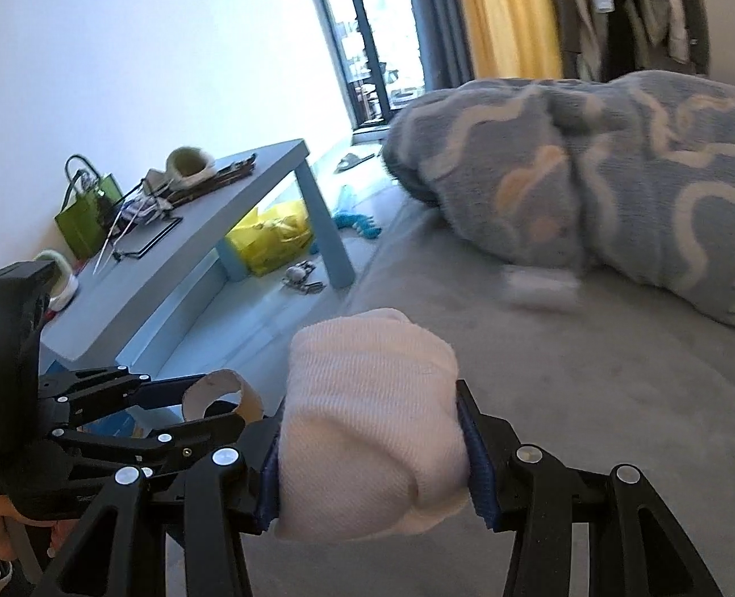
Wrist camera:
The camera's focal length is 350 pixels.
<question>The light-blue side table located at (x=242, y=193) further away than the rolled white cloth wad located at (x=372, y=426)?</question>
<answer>yes</answer>
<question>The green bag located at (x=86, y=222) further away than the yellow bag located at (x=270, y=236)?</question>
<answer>no</answer>
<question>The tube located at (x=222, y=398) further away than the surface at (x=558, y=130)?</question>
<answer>no</answer>
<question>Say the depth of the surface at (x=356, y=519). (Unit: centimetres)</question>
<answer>7.2</answer>
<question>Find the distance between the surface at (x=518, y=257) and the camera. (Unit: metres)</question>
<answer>0.269</answer>
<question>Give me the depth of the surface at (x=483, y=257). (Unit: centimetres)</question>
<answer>31.4</answer>
